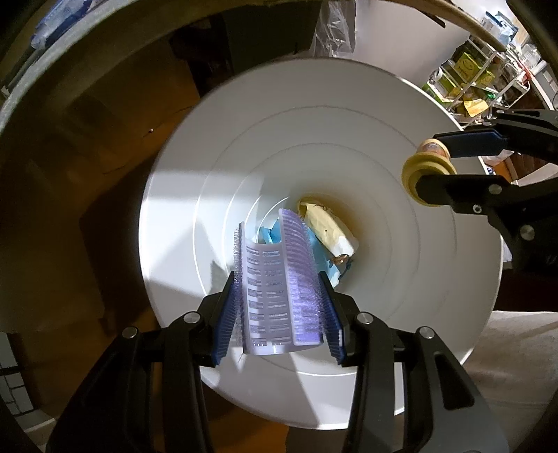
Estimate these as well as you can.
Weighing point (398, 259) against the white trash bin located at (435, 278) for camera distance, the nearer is the white trash bin located at (435, 278).
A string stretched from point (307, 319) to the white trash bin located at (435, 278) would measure 17.8 cm.
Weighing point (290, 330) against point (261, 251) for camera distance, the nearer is point (290, 330).
